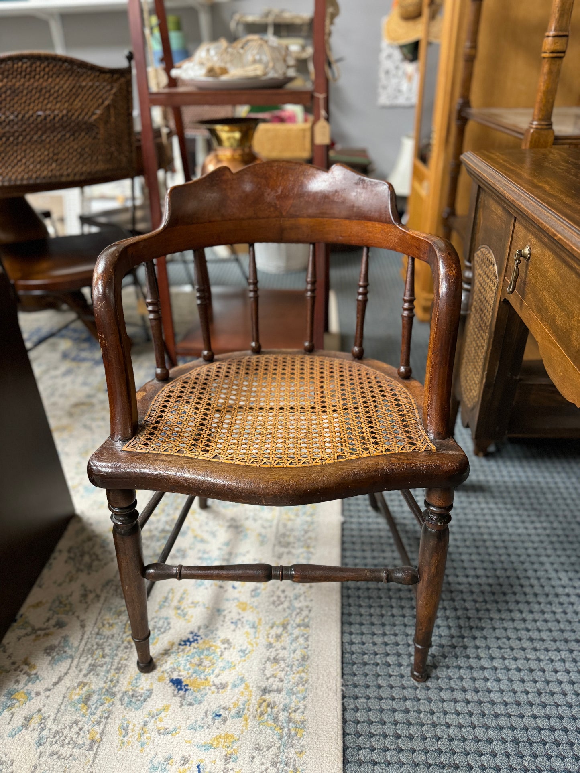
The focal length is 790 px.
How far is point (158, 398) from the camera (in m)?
1.330
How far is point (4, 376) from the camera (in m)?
1.497
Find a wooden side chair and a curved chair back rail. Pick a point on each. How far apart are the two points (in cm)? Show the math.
Wooden side chair: at (281, 390), depth ≈ 137.2 cm
Curved chair back rail: at (278, 220), depth ≈ 143.0 cm
Gap in the image plane ≈ 30.6 cm
Depth gap = 143.0 - 137.2 = 5.8 cm
Distance = √(gap in the image plane² + depth gap²) = √(30.6² + 5.8²) = 31.1 cm
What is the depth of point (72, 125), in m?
1.824
